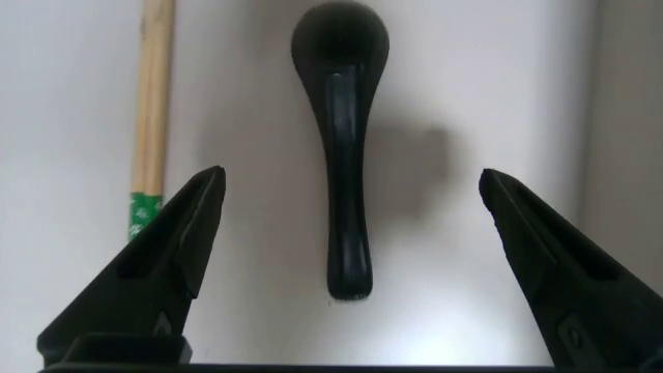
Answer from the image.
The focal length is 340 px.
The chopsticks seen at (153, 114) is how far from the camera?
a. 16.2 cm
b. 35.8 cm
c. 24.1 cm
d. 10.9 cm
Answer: a
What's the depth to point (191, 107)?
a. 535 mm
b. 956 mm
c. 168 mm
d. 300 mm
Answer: c
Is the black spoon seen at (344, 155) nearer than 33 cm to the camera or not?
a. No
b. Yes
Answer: b
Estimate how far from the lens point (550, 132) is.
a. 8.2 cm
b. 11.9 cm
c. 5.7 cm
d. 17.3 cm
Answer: d
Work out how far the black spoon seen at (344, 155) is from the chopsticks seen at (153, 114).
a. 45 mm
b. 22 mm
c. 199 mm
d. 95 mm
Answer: d
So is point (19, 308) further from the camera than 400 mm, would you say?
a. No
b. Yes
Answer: a
